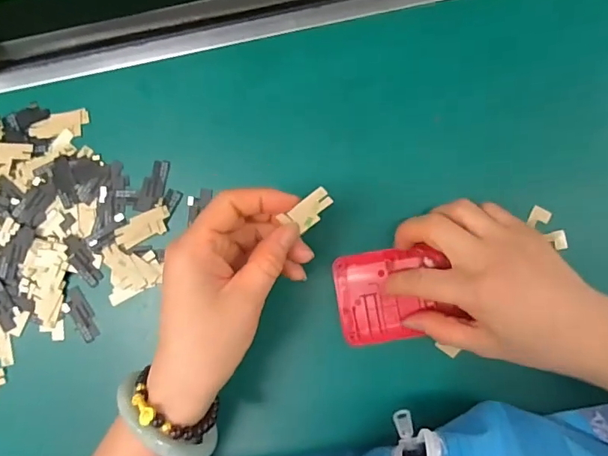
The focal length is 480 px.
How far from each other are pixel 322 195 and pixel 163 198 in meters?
0.145

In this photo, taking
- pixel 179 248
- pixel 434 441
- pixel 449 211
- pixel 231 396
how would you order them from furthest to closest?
pixel 231 396 > pixel 449 211 > pixel 179 248 > pixel 434 441

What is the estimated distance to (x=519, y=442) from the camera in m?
0.261

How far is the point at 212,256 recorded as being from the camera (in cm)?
25.1

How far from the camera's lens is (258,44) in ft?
1.191

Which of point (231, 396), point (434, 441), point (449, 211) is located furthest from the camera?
point (231, 396)

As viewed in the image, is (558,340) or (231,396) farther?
(231,396)

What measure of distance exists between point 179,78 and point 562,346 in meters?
0.307

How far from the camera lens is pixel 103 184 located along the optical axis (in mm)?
357

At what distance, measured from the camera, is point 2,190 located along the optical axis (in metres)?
0.359

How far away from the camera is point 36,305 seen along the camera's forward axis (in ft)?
1.164

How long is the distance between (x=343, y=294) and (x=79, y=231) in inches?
7.90

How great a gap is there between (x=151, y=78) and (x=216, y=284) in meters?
0.185

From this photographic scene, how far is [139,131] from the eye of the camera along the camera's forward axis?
14.08 inches

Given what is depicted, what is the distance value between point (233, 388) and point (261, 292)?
0.415ft

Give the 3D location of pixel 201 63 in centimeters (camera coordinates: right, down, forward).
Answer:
(-7.6, -12.2, 35.1)

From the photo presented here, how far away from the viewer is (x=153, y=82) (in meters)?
0.352

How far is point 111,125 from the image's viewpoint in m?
0.360

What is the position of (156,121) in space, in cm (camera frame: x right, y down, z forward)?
(-11.1, -8.0, 35.6)

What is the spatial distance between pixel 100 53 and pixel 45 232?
0.467ft

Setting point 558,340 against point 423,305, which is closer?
point 558,340

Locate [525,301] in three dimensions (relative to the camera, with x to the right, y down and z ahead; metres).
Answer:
(0.123, 0.040, 0.267)
